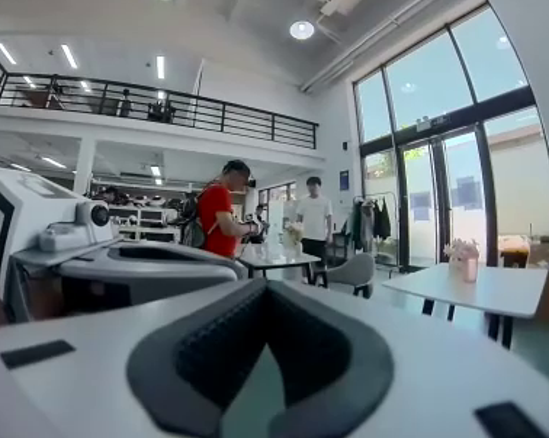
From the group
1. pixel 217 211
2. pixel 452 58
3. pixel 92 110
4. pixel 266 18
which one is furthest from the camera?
pixel 266 18

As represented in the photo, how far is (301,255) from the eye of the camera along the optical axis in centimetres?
210.2

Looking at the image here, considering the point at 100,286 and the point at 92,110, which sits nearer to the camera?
the point at 100,286

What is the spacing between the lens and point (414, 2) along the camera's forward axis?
2.33 metres

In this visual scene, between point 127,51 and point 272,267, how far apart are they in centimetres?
616.6

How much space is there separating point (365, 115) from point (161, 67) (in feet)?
17.94

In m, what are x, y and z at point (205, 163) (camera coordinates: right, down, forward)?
(-1.734, -1.364, 5.183)

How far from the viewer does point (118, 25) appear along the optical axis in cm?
319.0

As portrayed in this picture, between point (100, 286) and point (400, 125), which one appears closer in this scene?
point (100, 286)

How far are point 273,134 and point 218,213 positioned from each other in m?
4.34

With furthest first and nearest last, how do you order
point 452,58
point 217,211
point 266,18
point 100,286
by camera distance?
point 266,18 > point 452,58 > point 217,211 > point 100,286

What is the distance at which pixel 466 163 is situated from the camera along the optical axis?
2928 mm

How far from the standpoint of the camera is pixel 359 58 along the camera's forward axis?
162.29 inches

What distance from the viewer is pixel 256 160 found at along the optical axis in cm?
512.1

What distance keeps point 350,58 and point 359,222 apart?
385.5 cm

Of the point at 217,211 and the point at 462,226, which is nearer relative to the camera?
the point at 217,211

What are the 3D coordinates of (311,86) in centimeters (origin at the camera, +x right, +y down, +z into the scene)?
(107.4, -371.4, 538.0)

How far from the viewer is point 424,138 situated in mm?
3495

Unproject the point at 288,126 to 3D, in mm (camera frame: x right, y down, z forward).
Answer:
(375, -2451, 5470)

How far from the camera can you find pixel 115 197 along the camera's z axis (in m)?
3.89

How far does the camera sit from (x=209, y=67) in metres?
4.45

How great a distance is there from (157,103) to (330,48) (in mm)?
4694

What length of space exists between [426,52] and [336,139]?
2922 mm
